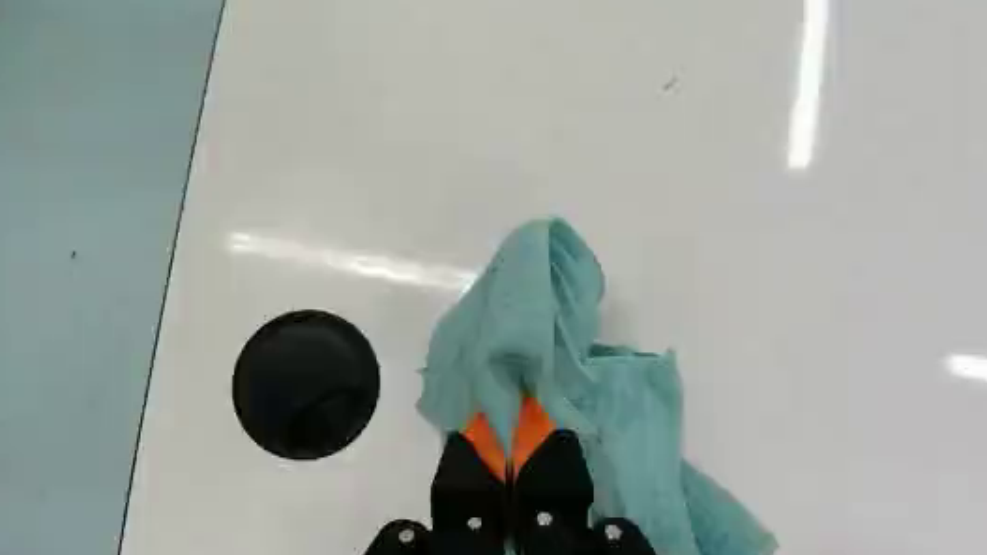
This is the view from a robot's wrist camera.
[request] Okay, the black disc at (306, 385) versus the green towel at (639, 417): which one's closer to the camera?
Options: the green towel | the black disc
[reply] the green towel
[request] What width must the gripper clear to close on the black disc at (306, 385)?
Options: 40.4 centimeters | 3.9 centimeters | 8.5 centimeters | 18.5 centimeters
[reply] 8.5 centimeters
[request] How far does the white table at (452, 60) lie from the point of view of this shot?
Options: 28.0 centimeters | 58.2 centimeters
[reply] 28.0 centimeters
